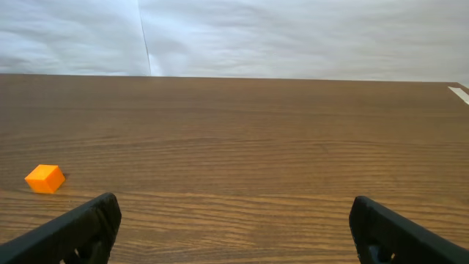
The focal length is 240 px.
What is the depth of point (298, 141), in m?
0.406
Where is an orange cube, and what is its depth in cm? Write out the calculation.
Pixel: (45, 179)
Opposite edges: (36, 168), (56, 189)
Apparent size = sqrt((56 - 36)^2 + (189 - 168)^2) = 29 px
Actual size ≈ 3.7 cm
Depth = focal length * actual size / apparent size = 240 * 3.7 / 29 = 30.6 cm
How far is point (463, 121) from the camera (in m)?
0.460
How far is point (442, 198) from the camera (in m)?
0.310
